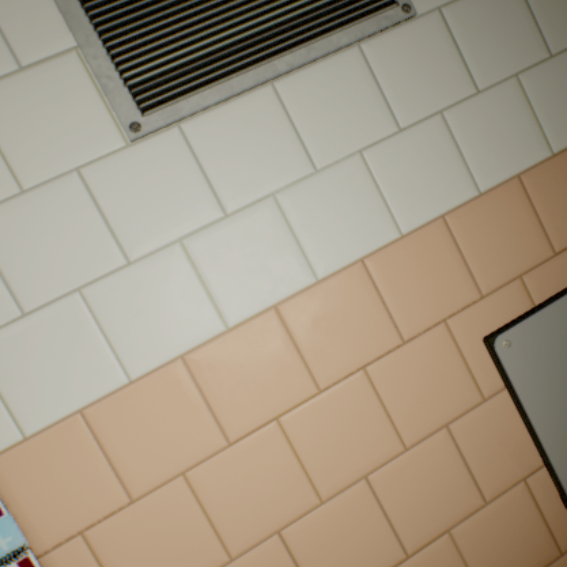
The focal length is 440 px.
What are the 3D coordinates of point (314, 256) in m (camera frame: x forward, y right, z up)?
(1.10, 0.09, 0.07)

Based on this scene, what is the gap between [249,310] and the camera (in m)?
1.11

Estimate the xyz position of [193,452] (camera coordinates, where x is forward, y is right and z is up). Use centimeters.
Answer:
(113, -20, -40)

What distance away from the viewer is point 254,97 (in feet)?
3.50

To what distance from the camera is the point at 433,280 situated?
112 centimetres

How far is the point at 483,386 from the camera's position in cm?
114

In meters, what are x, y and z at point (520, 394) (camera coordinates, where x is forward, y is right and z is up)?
(1.14, 0.65, -0.30)

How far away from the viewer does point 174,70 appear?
1043mm

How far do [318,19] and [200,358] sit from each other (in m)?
0.89

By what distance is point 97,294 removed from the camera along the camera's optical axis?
109cm

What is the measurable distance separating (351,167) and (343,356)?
0.49 m

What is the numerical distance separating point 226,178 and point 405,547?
3.47ft

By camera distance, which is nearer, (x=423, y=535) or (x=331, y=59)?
(x=331, y=59)

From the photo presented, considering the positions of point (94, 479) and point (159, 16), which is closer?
point (159, 16)

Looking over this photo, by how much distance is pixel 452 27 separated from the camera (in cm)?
107

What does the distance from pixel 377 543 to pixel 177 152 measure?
1108 mm

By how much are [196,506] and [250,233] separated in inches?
26.4

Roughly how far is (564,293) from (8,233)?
140 cm

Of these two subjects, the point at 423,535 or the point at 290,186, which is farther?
the point at 423,535

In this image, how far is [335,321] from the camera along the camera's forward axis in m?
1.12

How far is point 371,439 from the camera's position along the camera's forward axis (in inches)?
45.0
